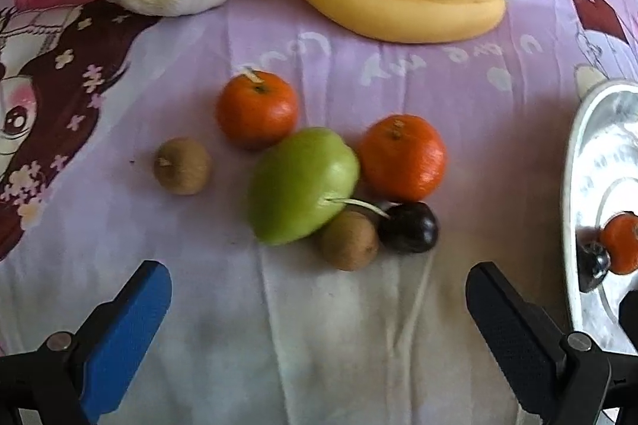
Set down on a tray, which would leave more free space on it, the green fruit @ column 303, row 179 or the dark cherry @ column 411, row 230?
The dark cherry.

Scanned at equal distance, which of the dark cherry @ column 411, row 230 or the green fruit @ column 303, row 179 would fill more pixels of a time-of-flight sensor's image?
The green fruit.

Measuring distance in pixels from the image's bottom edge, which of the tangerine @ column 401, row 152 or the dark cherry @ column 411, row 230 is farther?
The tangerine.

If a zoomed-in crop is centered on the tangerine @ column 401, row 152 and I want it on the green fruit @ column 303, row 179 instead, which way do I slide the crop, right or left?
Left.

